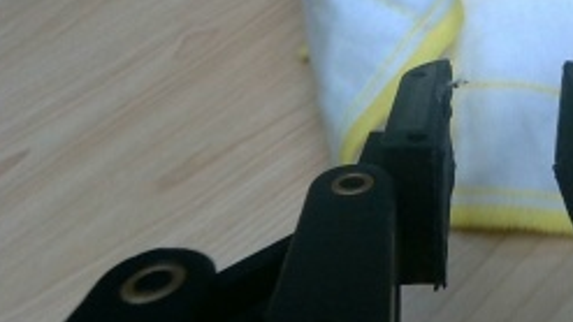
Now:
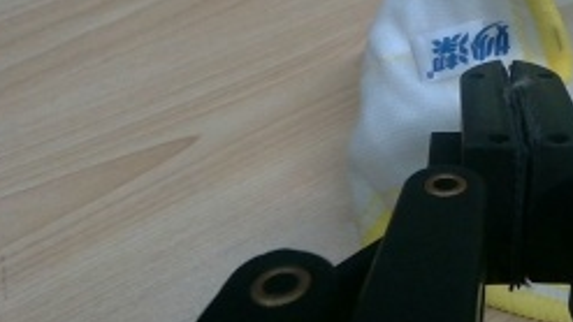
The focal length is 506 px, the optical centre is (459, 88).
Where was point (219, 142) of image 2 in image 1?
[48, 150]
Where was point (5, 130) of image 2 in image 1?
out of view
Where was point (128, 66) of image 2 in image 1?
out of view
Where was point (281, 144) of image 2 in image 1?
[105, 139]
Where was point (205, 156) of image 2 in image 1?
[34, 164]
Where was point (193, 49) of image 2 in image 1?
[24, 76]
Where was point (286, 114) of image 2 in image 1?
[110, 113]
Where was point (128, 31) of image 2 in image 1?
out of view
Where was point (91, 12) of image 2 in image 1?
out of view
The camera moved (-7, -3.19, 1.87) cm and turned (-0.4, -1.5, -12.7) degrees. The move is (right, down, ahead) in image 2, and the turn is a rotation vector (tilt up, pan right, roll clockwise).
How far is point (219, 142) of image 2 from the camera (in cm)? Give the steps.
Match in image 1: (48, 150)
Lens distortion: too large to triangulate
Depth ≈ 17.9 cm
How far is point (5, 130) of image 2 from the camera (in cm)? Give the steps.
Match in image 1: out of view, so can't triangulate
Depth ≈ 18.1 cm
